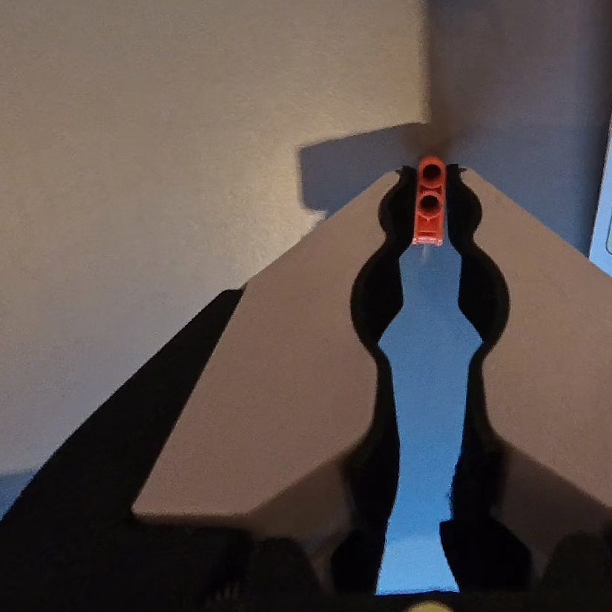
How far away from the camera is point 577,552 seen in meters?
0.059

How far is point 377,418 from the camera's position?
3.02 inches

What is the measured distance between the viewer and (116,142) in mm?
163

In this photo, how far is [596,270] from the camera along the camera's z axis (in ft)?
0.299

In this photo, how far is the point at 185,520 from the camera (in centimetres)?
7.2

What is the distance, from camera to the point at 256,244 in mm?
168

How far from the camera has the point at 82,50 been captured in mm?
155

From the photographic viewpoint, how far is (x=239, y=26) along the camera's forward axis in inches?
5.75

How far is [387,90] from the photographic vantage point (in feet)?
0.477
